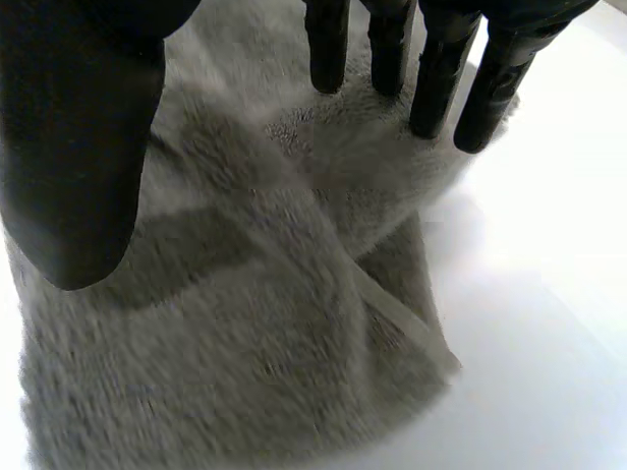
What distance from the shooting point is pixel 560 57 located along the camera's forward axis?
1.277 feet

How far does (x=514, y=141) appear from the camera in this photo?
274 mm

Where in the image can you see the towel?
(264, 340)

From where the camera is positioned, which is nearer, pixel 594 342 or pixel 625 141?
pixel 594 342

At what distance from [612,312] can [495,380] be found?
8.7cm

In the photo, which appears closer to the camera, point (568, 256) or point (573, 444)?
point (573, 444)

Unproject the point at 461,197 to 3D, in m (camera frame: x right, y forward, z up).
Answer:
(0.083, 0.225, 0.021)

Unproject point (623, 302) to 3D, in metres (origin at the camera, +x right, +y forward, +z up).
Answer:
(0.159, 0.205, -0.035)

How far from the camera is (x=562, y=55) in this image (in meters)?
0.392

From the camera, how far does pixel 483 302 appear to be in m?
0.181

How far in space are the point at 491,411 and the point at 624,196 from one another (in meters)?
0.201

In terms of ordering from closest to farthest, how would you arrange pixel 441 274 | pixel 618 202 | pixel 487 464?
pixel 487 464 → pixel 441 274 → pixel 618 202

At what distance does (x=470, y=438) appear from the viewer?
148 mm

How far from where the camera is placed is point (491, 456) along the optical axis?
5.75 inches

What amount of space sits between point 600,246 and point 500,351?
11.3 centimetres

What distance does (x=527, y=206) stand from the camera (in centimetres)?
23.5

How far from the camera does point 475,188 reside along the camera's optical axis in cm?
23.2

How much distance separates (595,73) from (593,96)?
0.179 ft
